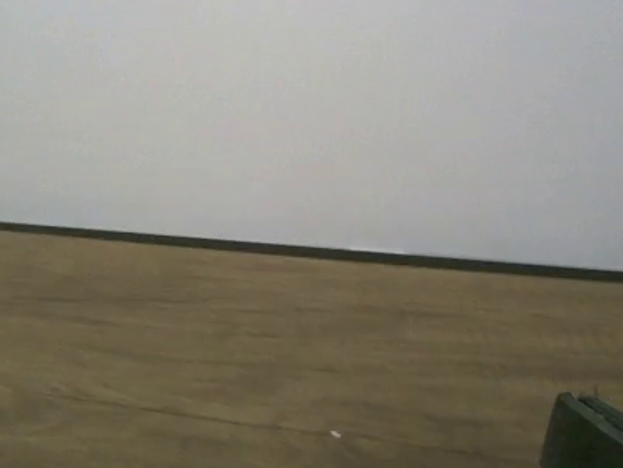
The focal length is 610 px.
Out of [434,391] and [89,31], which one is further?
[89,31]

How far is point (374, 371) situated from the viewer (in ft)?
1.334

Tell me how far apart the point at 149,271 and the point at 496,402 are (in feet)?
0.915

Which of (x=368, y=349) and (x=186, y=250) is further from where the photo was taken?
(x=186, y=250)

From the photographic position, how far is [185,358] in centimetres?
41.5

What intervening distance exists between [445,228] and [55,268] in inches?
13.05

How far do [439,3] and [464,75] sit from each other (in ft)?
0.180

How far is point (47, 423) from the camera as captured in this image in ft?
1.214

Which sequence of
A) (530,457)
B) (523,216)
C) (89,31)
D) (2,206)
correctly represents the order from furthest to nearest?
(2,206) > (523,216) > (89,31) > (530,457)

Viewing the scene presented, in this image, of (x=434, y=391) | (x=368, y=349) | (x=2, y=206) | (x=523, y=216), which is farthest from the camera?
(x=2, y=206)

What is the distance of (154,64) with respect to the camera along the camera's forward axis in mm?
463

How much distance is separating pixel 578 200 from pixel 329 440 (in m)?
0.275

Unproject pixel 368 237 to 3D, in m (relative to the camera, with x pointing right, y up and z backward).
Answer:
(0.048, -0.003, -0.535)

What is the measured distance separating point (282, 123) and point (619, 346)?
28.6 centimetres

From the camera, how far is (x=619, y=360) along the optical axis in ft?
1.356

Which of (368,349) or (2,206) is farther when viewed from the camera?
(2,206)

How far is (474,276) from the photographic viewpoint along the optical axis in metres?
0.483

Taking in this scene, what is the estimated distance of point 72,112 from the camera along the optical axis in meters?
0.499

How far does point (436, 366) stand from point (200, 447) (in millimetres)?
161

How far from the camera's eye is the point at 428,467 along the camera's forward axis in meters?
0.350

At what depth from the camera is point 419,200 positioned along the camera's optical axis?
0.505m

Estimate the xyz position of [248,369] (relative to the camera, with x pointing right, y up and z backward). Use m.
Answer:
(-0.043, -0.091, -0.408)

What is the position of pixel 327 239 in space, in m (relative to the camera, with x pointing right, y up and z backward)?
(0.013, -0.004, -0.542)
